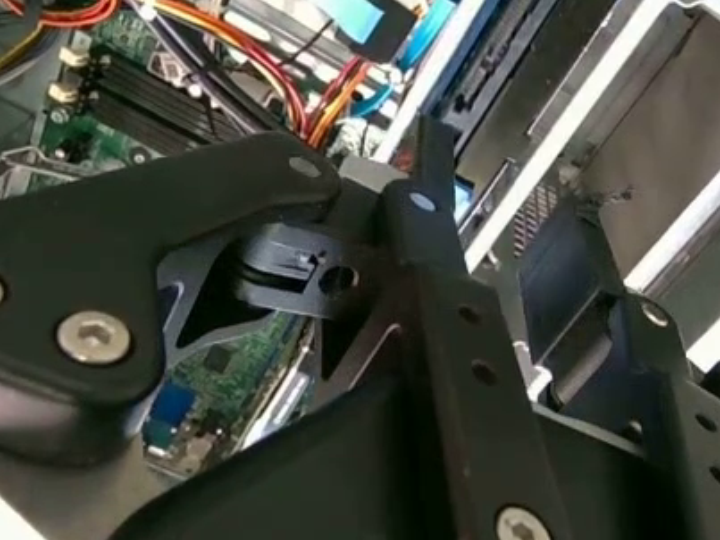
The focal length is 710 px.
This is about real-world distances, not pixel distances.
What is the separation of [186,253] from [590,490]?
0.182ft

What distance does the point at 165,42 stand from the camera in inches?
10.56

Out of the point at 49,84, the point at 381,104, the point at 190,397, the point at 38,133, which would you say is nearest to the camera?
the point at 381,104

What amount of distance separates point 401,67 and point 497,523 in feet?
0.73

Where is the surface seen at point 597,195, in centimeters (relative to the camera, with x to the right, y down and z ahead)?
(11.0, -3.4, 31.7)

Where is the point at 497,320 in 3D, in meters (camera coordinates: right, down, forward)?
(0.018, 0.007, 0.091)

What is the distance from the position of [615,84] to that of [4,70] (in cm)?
29.0

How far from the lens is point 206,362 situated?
1.478ft

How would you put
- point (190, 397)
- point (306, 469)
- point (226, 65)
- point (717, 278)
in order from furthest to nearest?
point (190, 397) > point (226, 65) > point (717, 278) > point (306, 469)

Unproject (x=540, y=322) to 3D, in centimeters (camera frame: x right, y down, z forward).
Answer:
(3.6, 1.0, 13.7)

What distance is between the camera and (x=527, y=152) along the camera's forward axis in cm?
19.5

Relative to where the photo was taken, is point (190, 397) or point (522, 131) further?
point (190, 397)

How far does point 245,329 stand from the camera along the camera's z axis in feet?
0.35

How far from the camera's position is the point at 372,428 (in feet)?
0.25

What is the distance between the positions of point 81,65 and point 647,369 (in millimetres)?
315

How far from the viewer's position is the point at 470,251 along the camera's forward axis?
0.21 meters

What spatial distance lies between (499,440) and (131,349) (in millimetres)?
38

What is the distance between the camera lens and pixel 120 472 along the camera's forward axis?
72mm

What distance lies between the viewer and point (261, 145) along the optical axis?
4.36 inches

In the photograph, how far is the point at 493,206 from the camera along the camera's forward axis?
0.679 feet

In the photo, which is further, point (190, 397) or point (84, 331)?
point (190, 397)

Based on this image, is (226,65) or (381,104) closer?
(381,104)

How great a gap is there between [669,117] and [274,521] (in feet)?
0.86
